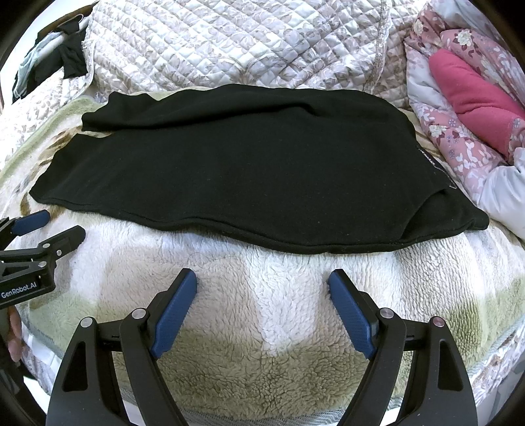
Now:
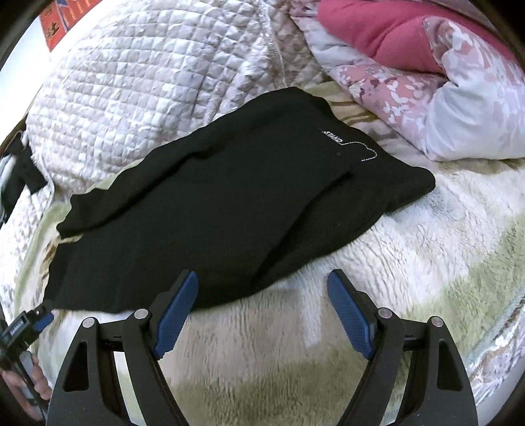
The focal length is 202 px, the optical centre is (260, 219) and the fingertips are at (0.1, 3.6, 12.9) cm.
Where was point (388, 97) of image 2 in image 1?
[463, 151]
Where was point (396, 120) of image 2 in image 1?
[464, 170]
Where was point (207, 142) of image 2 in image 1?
[316, 104]
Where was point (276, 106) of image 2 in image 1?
[378, 109]
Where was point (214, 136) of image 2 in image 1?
[326, 101]
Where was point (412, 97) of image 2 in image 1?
[480, 161]
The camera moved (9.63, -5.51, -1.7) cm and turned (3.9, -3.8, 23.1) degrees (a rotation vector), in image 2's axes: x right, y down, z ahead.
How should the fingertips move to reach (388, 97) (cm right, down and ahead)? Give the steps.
Same point in image 1: (463, 151)
Lens distortion: too large to triangulate
Estimated depth ≈ 18.2 cm
Right of the camera ≈ 16.1 cm
Down from the camera ≈ -15.4 cm
From the fingertips = (right, down, depth) - fingertips = (16.1, -15.4, 18.2) - (0.1, 3.6, 12.9) = (16.0, -19.0, 5.3) cm
Between the fingers? no
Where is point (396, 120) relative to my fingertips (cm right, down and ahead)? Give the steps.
Same point in image 1: (464, 170)
Lens distortion: too large to triangulate
Estimated depth ≈ 17.9 cm
Right of the camera ≈ 16.2 cm
Down from the camera ≈ -12.0 cm
From the fingertips = (right, down, depth) - fingertips = (16.2, -12.0, 17.9) - (0.1, 3.6, 12.9) = (16.1, -15.6, 5.0) cm
Between the fingers? no
